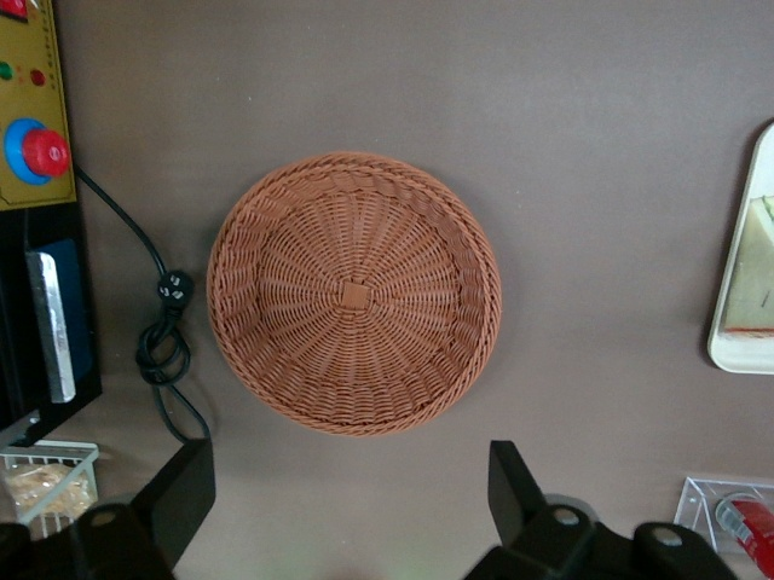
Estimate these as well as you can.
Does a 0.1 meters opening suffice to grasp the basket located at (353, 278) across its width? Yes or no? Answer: no
